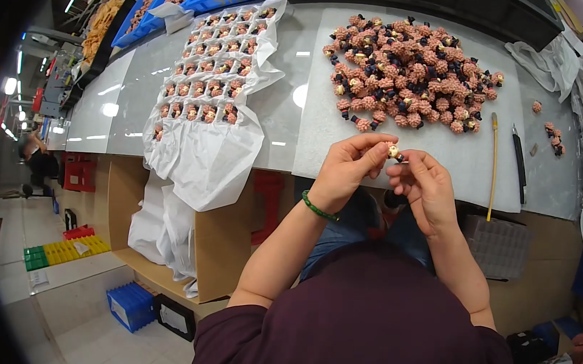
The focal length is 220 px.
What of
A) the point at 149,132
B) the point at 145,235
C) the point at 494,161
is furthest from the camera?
the point at 145,235

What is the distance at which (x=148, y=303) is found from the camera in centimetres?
129.6

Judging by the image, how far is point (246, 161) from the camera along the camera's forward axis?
0.333 m

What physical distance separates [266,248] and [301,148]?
6.15 inches

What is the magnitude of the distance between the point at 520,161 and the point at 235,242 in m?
0.635

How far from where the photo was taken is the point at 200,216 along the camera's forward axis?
0.452 meters

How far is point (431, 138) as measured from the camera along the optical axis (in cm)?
27.6

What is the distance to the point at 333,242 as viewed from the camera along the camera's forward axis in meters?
0.478

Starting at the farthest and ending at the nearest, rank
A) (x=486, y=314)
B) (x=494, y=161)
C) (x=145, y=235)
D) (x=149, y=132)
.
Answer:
(x=145, y=235) > (x=149, y=132) > (x=494, y=161) > (x=486, y=314)

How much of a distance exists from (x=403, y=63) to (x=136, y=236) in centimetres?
80.2

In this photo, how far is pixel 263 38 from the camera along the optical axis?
307mm

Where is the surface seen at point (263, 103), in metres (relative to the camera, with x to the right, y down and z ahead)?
(-0.050, -0.136, 0.366)

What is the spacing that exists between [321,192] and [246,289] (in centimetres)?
18.4

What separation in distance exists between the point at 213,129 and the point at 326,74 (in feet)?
0.676

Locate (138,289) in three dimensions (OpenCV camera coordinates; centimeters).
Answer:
(-135.2, 87.3, 139.2)

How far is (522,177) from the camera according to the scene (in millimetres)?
210

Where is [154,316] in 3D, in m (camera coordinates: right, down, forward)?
(-1.158, 1.036, 1.284)

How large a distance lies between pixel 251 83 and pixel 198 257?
37.9cm

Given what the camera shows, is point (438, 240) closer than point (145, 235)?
Yes

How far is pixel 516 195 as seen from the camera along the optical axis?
0.217m

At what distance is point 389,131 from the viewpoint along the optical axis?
297 millimetres

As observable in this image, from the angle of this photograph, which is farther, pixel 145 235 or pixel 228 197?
pixel 145 235
